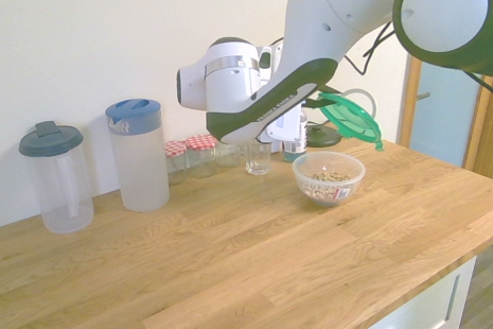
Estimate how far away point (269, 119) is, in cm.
64.2
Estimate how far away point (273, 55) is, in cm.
80.4
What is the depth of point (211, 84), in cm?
69.6
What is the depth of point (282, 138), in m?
0.849
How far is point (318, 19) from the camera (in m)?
0.500
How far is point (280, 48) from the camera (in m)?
0.806
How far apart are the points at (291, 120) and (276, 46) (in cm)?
15.1
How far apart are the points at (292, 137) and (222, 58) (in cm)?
25.8
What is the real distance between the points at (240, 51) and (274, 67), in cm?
14.2
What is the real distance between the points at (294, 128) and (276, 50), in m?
0.163
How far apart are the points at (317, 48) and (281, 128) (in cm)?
33.5
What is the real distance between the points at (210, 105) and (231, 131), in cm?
6.2
